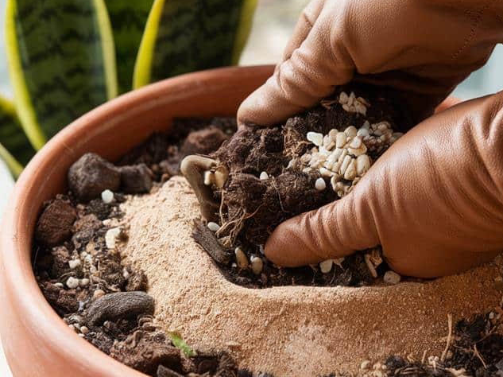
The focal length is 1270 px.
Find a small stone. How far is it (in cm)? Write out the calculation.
Position in the image: (120, 306)
Edge pixels: (86, 313), (154, 300)
Size in pixels = √((154 − 86)² + (313 − 300)²) = 69 px
Real size ≈ 3.6 cm
Distance from the camera = focal length × real size ÷ size in pixels = 1270 × 3.6 ÷ 69 = 66.3 cm
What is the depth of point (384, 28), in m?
0.651
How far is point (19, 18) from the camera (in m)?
0.776
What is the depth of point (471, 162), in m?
0.594
